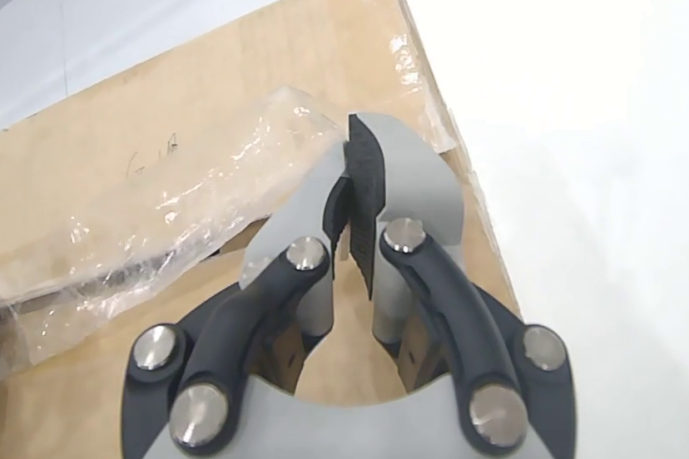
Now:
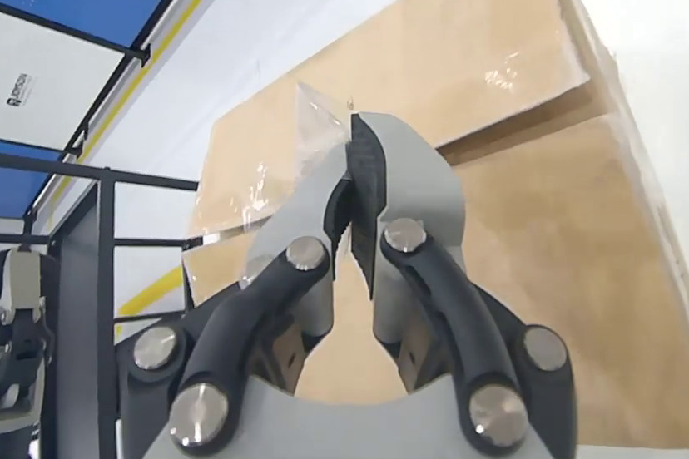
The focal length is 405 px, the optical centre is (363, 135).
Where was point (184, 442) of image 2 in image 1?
on the gripper
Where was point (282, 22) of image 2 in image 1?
[102, 37]
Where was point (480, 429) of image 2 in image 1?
on the gripper
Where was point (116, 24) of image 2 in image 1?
out of view
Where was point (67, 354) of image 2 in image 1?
out of view
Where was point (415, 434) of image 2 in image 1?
on the gripper
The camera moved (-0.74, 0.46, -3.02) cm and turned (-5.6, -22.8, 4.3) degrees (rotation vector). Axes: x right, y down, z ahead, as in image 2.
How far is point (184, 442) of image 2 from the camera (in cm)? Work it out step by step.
Match in image 1: it moves with the camera, so can't triangulate
Depth ≈ 5.5 cm
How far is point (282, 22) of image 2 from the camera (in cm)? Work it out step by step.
Match in image 1: (102, 37)
Lens distortion: small
Without the rotation = (102, 37) rotated by (5.6, 22.8, -4.3) degrees = (281, 24)
Shift in y = 24 - 22 = 2 px, too small to triangulate
Depth ≈ 178.2 cm
